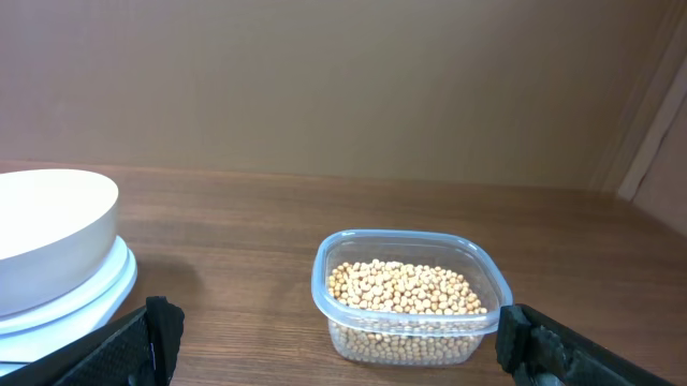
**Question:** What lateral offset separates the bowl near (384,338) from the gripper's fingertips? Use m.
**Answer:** Roughly 0.033 meters right.

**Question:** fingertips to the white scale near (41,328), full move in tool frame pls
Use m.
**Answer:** That's 0.238 meters left, 0.141 meters down and 0.130 meters forward.

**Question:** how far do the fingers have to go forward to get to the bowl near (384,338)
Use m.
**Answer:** Around 0.122 meters to go.

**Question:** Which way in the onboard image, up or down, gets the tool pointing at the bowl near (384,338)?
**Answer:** It's down.

